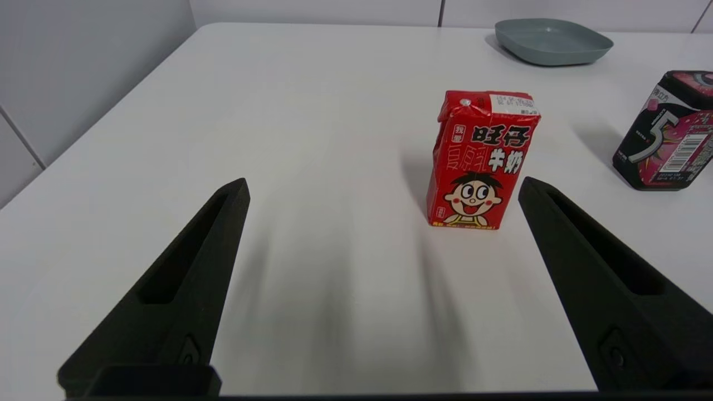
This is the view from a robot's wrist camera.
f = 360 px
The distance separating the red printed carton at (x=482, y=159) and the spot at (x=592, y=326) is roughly 13.6 cm.
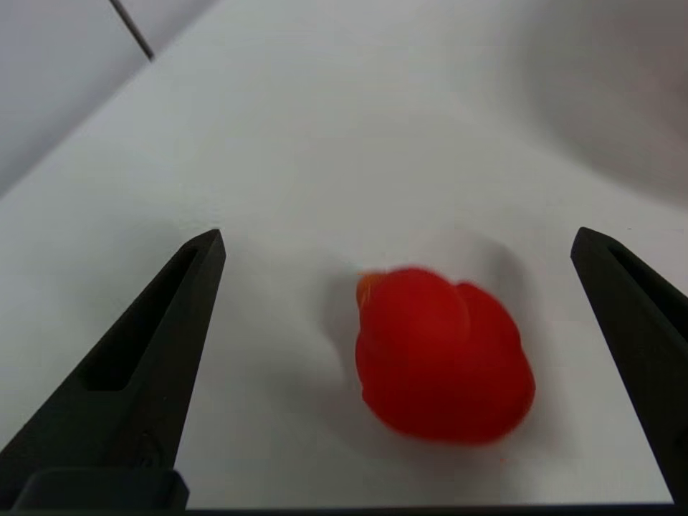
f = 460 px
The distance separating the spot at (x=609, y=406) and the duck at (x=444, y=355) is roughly 5.2 cm.
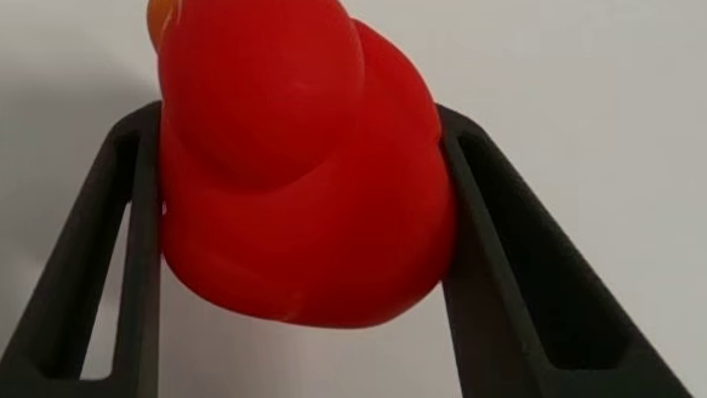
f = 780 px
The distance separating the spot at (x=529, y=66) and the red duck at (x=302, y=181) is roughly 11.6 cm.
